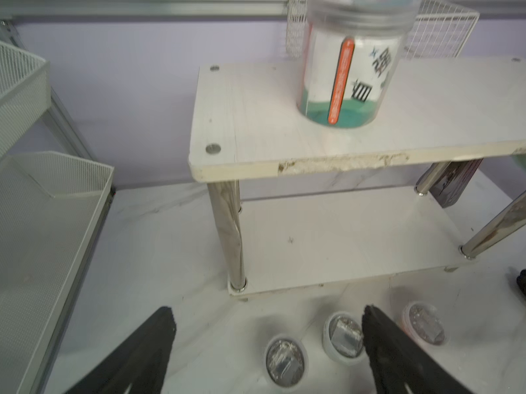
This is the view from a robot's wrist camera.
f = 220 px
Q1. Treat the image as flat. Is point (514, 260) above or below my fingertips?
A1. Point (514, 260) appears above the fingertips in the image.

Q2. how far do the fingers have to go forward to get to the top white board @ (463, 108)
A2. 19.1 centimeters ahead.

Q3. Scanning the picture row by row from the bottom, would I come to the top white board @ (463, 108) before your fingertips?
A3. No.

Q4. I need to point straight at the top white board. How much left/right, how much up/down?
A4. Shift it 20.9 centimeters to the right and 5.7 centimeters up.

